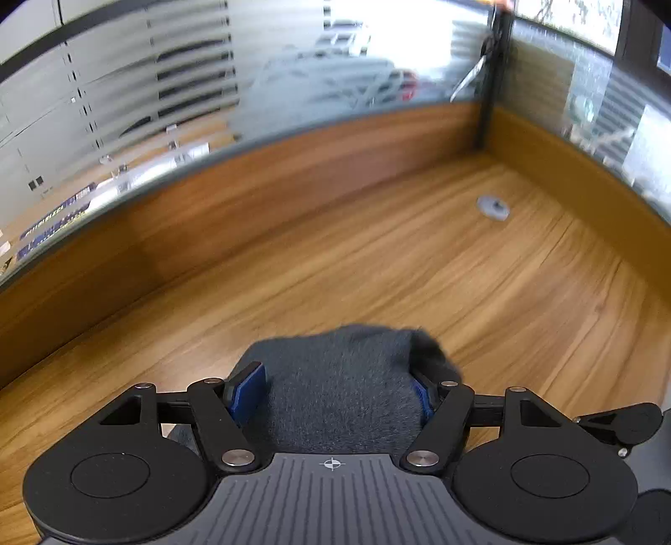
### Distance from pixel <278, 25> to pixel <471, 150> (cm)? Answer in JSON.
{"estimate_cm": 50.2}

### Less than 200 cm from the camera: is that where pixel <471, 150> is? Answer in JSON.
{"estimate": true}

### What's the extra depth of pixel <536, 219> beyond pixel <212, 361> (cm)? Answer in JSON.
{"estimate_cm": 15.8}

